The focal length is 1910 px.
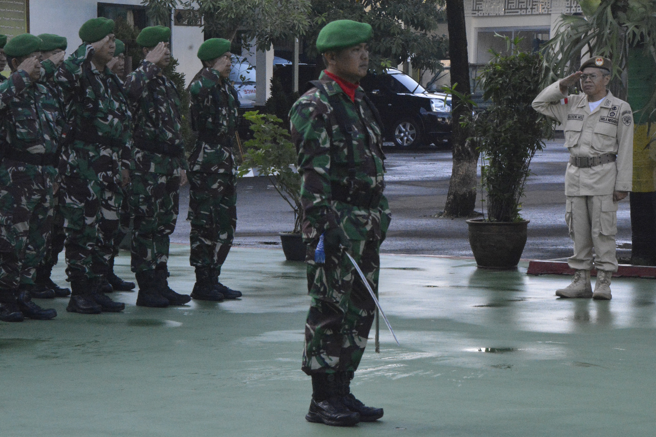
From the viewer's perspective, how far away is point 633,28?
17242 mm

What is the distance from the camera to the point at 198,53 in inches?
609

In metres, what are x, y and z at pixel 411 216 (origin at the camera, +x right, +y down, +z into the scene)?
(1.27, -0.03, 29.11)

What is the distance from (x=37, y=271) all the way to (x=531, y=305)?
4.22 meters

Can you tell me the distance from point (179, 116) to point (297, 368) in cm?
507

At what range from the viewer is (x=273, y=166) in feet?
65.2

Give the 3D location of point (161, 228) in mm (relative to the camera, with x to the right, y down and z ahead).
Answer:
(-1292, 80, 14803)

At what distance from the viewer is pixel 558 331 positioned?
12834 mm

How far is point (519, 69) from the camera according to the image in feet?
62.1

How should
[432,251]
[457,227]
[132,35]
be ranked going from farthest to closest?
[132,35], [457,227], [432,251]

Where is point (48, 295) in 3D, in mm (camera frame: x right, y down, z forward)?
(-2318, 637, 15795)

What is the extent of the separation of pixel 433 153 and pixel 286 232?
3149cm

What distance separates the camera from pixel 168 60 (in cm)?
1495

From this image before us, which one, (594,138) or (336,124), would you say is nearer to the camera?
(336,124)

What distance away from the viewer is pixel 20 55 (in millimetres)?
13391

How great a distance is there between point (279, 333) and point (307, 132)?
178 inches

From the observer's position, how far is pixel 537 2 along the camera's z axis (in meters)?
76.4

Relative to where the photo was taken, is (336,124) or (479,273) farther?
(479,273)

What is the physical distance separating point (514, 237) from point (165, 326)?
663cm

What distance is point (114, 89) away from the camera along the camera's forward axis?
14.1 meters

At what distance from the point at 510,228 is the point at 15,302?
6.93 m

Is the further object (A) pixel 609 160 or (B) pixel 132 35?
(B) pixel 132 35

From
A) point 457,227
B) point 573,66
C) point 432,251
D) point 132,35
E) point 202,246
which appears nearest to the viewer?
point 202,246
